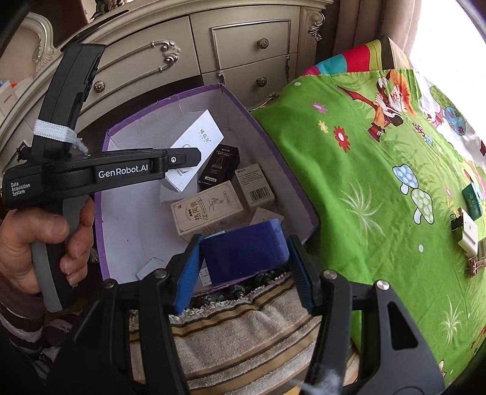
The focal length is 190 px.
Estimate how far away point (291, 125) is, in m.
0.207
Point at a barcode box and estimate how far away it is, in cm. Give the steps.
Position in the image: (255, 185)
Endpoints: (242, 192), (267, 181)
Size in pixels = √((267 − 242)² + (192 − 181)²) = 27 px
True size ≈ 4.0 cm
Depth = focal length × true size ÷ size in pixels = 190 × 4.0 ÷ 27 = 28.1 cm
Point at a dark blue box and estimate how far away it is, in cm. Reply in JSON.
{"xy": [243, 250], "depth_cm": 9.9}
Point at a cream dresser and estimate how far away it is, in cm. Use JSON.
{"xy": [212, 45], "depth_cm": 30.3}
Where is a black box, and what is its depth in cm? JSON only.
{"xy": [219, 164], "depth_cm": 30.3}
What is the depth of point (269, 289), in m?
0.152
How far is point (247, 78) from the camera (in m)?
0.404
